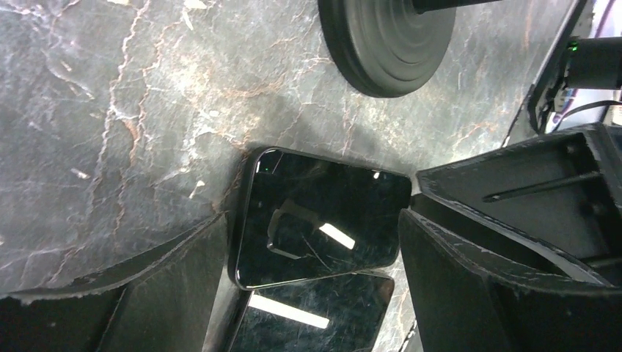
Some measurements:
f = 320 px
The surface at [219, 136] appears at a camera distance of 14cm.
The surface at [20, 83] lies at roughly 10cm from the camera.
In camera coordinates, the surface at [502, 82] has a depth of 33cm.
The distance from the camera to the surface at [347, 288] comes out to 22cm.
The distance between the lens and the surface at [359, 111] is 20cm.
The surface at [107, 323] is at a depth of 6cm.
